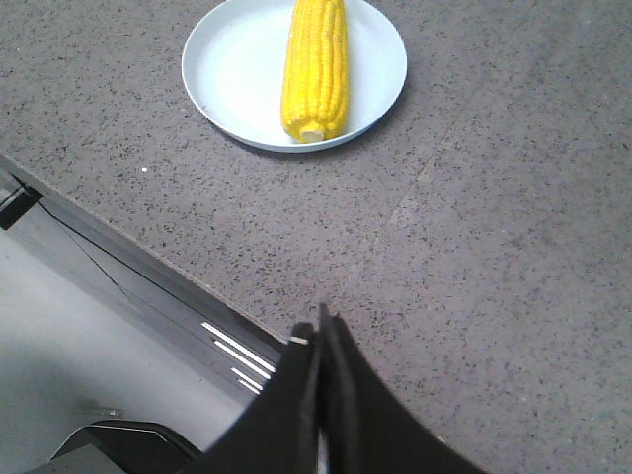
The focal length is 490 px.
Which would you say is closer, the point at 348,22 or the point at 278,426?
the point at 278,426

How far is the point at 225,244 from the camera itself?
342 mm

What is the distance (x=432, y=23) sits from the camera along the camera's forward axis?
0.456 meters

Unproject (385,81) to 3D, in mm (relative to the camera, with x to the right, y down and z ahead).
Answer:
(60, -120, 406)

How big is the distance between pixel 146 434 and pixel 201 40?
1.004 m

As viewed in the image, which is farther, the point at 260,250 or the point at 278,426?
the point at 260,250

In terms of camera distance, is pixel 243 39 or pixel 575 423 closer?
pixel 575 423

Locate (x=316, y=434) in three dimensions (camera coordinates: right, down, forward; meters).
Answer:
(0.001, 0.035, 0.083)

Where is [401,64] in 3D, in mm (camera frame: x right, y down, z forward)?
(73, -132, 402)

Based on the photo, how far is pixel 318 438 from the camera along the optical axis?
87 mm

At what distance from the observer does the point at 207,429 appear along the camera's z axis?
114.3 centimetres

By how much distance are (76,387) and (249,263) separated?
3.491 ft

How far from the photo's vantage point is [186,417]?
115.6 cm

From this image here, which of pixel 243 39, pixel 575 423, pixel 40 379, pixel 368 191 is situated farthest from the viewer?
pixel 40 379

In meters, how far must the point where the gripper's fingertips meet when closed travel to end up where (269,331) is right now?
0.202

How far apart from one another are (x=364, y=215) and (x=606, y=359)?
7.01 inches

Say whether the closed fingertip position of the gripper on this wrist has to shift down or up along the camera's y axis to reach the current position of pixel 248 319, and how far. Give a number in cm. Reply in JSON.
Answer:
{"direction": "down", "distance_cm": 3.0}

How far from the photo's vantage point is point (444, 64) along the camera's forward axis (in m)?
0.429

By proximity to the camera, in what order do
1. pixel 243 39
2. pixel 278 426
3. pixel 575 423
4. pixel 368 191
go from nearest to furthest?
pixel 278 426, pixel 575 423, pixel 368 191, pixel 243 39

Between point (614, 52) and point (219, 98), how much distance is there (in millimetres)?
352

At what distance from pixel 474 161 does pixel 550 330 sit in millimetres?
136

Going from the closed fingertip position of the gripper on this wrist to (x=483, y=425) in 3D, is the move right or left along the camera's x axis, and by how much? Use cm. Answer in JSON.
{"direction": "right", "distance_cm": 9.7}

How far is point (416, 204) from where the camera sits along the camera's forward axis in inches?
14.14

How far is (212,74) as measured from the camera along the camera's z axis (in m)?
0.413

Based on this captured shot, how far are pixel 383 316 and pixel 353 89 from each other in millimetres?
197

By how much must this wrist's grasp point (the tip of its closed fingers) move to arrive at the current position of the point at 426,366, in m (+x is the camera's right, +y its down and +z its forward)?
(0.067, 0.056, 0.186)

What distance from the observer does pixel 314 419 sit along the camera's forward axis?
0.079m
